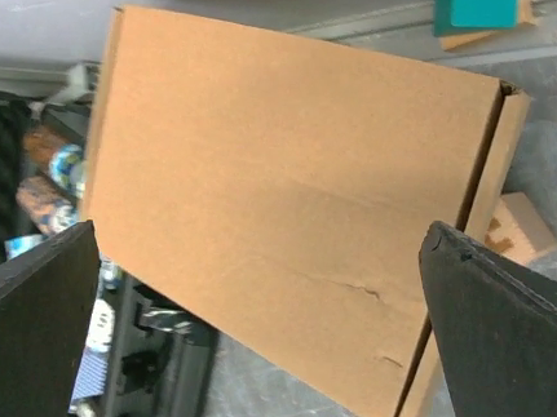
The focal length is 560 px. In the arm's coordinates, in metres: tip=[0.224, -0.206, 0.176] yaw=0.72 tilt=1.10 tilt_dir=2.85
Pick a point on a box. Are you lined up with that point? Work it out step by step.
Box: pixel (288, 149)
Where the gripper would land if lowered vertically: (415, 211)
Offset right in the picture ≈ -0.053 m
Offset up in the picture ≈ 0.023 m
Picture right, in the arm's axes = (cos(yaw), sin(yaw)) = (cos(0.72), sin(0.72)) = (0.752, 0.659)
Picture up, in the arm's axes = (-sin(yaw), cos(yaw)) = (-0.659, 0.752)
Move = offset right × picture right + offset up × picture up = -0.053 × (0.752, 0.659) + 0.023 × (-0.659, 0.752) = (-0.055, -0.018) m
Goal = tip + move = (0.224, -0.206) + (-0.055, -0.018) = (0.169, -0.224) m
Distance to move = √((-0.055)² + (-0.018)²) = 0.058 m
Lined up (within 0.02 m)? 0.058 ≥ 0.02, so no
